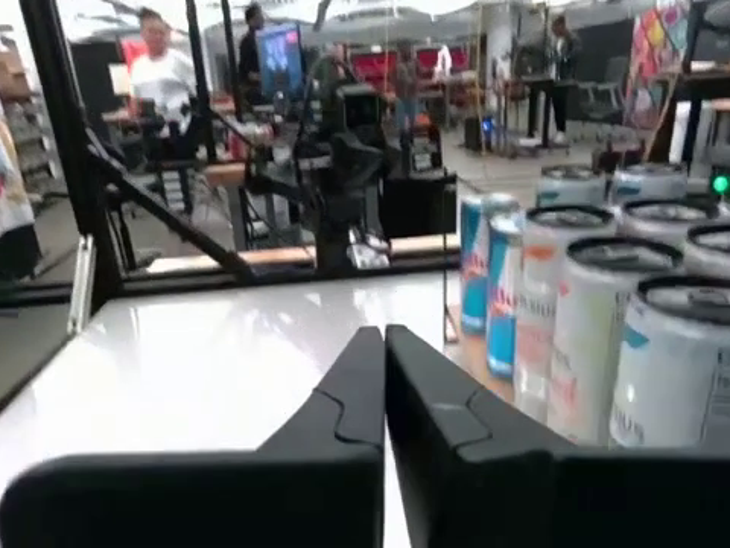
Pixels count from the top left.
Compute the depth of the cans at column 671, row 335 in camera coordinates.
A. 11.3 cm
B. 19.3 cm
B. 19.3 cm

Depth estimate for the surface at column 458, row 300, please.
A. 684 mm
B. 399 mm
A. 684 mm

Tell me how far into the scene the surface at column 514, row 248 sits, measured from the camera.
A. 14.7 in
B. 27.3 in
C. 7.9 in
A. 14.7 in

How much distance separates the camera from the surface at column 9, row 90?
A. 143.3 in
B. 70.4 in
A. 143.3 in

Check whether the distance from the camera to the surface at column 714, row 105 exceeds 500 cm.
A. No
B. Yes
A. No

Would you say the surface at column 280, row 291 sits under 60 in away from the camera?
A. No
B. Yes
B. Yes

